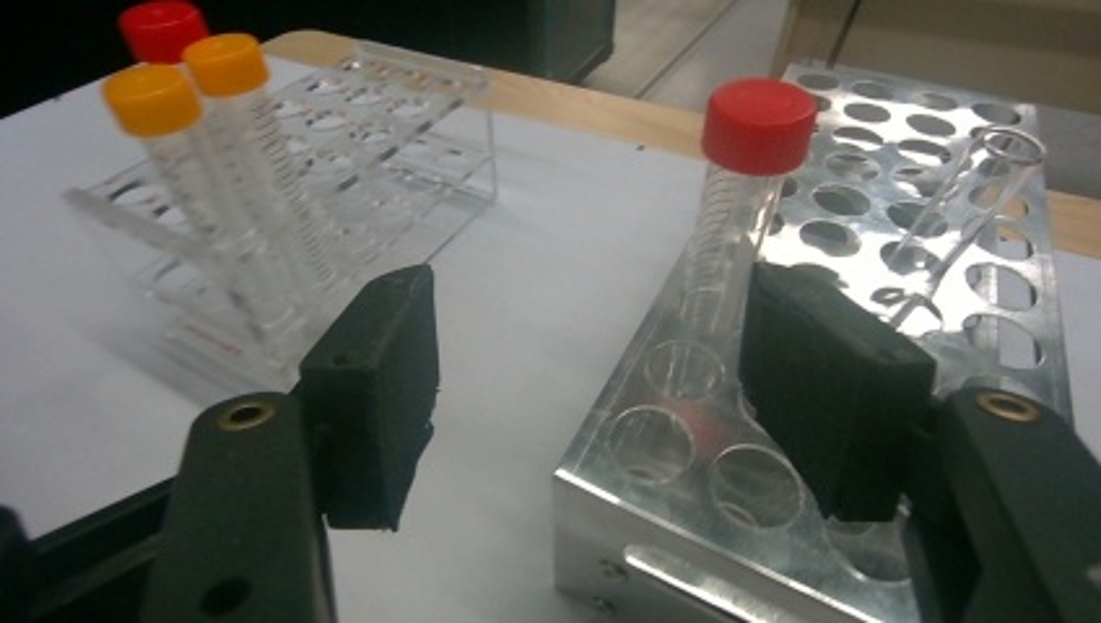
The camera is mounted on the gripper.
(1) Under the convention that brightness falls off with distance from the lens in a depth image, which object shows up more dimly, the orange cap @ (224,58) or the red cap @ (759,125)?
Solution: the orange cap
(2) If someone looked at this image through the back of the sheet, on which side of the red cap @ (759,125) would they see the orange cap @ (224,58), right or left?
Solution: right
(3) Would a gripper nudging the red cap @ (759,125) straight to the image's vertical midline push it left or right?
Solution: left
(4) A gripper starting at the camera moves straight at a fixed speed. Which of the orange cap @ (224,58) or the red cap @ (759,125) takes less time to reach?
Solution: the red cap
(5) If someone blew on the orange cap @ (224,58) from the side facing away from the middle of the photo, which way would it drift in the image, left or right?
Solution: right
